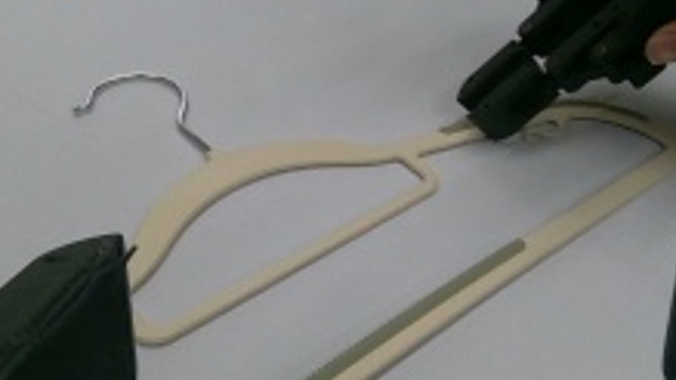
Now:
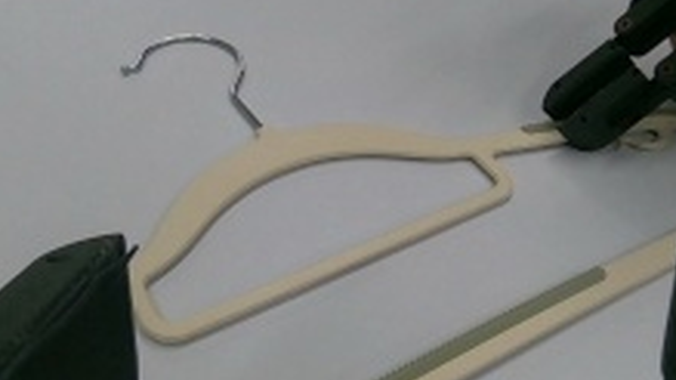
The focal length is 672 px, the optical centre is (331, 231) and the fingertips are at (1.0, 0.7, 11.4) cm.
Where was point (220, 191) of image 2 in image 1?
[182, 209]
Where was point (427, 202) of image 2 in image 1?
[366, 200]
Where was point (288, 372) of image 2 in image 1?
[265, 362]
